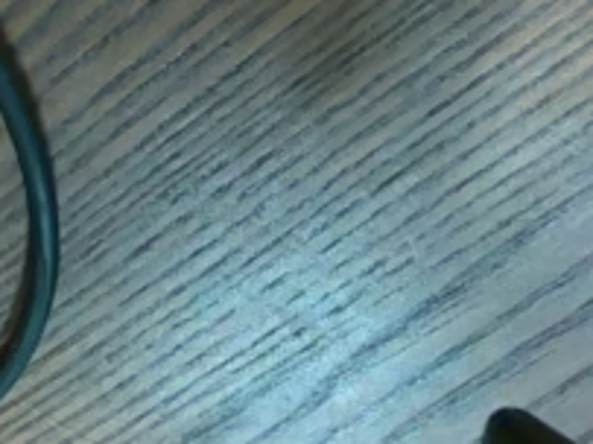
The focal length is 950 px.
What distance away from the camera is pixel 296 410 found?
15.7 cm

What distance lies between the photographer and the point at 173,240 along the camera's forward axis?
5.44 inches

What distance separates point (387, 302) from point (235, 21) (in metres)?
0.050

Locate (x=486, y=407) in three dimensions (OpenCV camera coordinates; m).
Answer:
(0.029, 0.029, 0.161)

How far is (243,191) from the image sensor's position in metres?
0.136

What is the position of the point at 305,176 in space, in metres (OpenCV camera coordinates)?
(0.001, -0.007, 0.136)

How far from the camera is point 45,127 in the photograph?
126mm

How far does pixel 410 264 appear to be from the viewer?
0.479ft

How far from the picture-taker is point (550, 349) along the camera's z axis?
0.517ft

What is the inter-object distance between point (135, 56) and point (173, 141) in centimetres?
1.4

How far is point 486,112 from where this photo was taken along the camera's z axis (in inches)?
5.34

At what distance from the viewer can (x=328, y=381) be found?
0.507 feet

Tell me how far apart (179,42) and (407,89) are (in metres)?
0.032

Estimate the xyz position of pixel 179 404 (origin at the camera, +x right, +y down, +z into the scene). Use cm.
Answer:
(-1.9, 2.9, 15.3)

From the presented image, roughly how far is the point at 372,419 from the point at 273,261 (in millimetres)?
34

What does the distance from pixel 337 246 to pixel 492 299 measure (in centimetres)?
2.6

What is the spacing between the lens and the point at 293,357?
151mm
